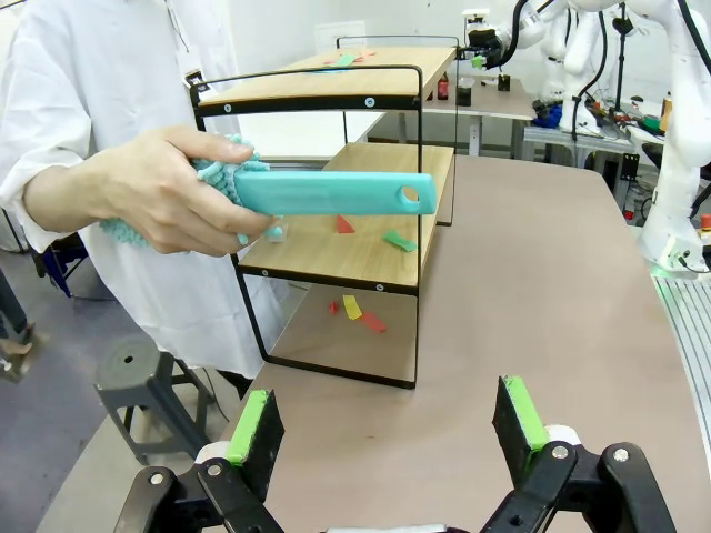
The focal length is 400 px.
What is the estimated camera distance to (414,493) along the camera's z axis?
368 millimetres

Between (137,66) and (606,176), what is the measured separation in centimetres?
236.0

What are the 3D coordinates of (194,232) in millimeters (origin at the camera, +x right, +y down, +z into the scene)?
(-111, -28, 256)

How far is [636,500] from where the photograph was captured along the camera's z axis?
6.8 cm

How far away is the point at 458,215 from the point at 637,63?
2923 millimetres

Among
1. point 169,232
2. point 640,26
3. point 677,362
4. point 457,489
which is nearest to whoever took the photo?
point 169,232

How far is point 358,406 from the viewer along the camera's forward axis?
1.518 ft

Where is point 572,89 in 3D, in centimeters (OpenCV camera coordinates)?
(103.0, -89.4, 162.5)

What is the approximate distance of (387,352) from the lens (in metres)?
0.531

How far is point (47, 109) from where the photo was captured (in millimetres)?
337

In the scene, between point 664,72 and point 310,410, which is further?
point 664,72

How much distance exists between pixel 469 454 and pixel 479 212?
539 millimetres

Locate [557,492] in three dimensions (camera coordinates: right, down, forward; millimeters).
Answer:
(46, 51, 77)

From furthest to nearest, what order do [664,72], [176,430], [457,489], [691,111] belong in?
1. [664,72]
2. [176,430]
3. [691,111]
4. [457,489]

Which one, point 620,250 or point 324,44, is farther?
point 324,44

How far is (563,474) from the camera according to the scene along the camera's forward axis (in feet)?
0.267

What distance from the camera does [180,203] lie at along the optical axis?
0.241m

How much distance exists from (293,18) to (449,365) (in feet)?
7.530

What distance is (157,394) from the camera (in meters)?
1.063

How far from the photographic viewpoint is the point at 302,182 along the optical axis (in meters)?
0.233

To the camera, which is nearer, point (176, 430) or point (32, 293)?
point (176, 430)

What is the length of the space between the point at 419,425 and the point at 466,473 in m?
0.080

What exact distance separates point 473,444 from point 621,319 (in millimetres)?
327
